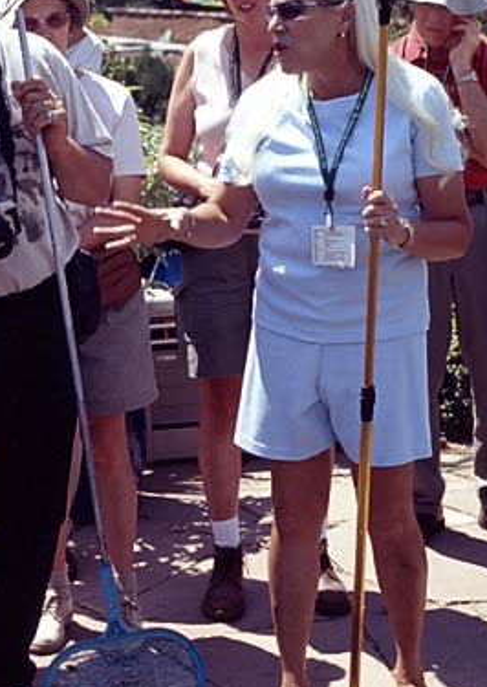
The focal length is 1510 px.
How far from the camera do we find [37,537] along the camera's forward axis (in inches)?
154

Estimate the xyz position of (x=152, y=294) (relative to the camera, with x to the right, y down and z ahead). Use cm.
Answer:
(-39, -21, 651)

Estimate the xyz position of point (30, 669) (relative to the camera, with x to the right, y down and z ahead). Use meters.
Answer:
(-0.57, 0.86, 4.06)

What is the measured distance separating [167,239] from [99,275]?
0.56m

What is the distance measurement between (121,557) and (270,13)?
1.76m

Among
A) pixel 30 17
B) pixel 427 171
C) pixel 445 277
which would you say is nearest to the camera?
pixel 427 171

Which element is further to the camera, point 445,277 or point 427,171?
point 445,277

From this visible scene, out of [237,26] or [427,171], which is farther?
[237,26]

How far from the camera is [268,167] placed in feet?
12.2

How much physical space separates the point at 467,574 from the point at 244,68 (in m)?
1.88

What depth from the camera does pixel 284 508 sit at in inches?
149

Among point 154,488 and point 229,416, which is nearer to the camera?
point 229,416

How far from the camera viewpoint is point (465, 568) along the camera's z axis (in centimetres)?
523

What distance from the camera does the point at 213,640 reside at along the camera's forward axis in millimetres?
4652

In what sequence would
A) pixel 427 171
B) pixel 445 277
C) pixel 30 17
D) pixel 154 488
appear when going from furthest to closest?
1. pixel 154 488
2. pixel 445 277
3. pixel 30 17
4. pixel 427 171

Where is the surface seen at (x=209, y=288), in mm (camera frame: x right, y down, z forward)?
(-106, -172, 4728)

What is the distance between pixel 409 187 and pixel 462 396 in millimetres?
3558

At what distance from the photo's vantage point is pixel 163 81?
756 inches

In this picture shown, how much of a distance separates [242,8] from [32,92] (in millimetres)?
1334

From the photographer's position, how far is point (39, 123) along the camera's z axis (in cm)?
354

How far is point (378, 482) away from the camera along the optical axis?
373 cm

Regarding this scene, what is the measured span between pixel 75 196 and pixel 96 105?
2.15 feet

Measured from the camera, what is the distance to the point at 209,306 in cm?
471
